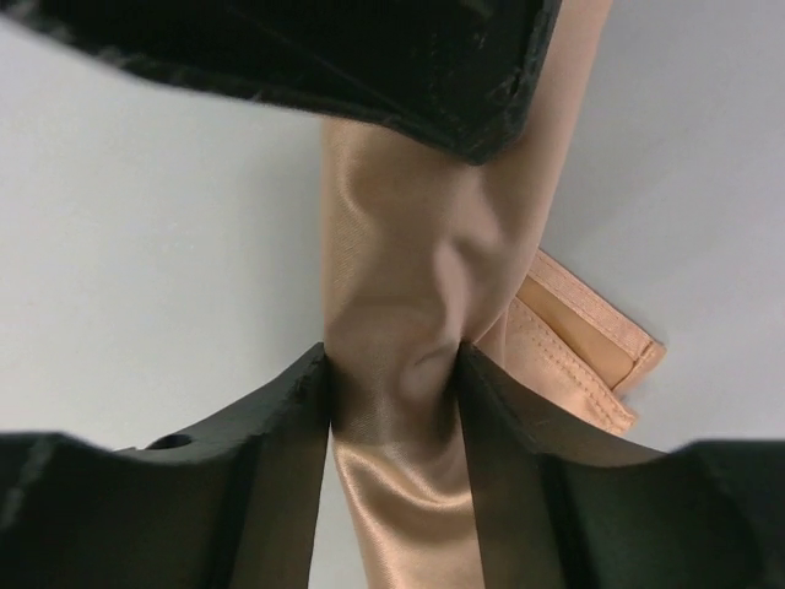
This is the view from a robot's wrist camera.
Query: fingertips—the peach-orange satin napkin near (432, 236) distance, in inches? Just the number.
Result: 1.9
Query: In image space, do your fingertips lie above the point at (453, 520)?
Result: yes
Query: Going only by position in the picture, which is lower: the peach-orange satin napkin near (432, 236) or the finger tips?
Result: the finger tips
